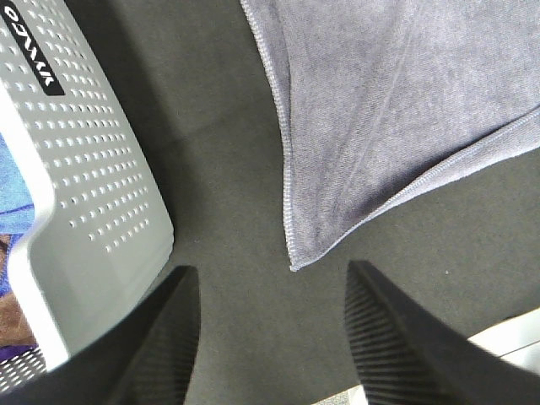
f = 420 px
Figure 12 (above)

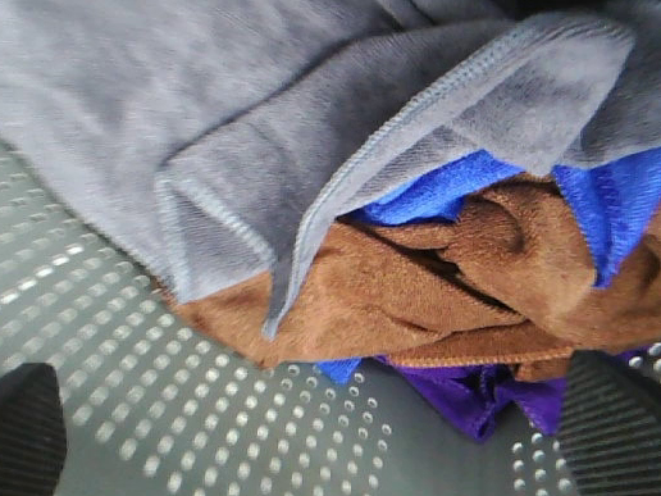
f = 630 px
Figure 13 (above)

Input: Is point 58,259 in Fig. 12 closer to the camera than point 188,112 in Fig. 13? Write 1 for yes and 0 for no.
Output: 1
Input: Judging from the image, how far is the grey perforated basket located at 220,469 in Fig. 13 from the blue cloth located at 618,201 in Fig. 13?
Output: 17.8 cm.
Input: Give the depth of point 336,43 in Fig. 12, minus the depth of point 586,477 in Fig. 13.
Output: 20.4 cm.
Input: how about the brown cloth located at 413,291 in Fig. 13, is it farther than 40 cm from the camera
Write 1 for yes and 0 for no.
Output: 0
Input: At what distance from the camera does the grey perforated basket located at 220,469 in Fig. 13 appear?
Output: 25.4 cm.
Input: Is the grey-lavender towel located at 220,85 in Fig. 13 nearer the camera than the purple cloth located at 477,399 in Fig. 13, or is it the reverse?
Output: The grey-lavender towel.
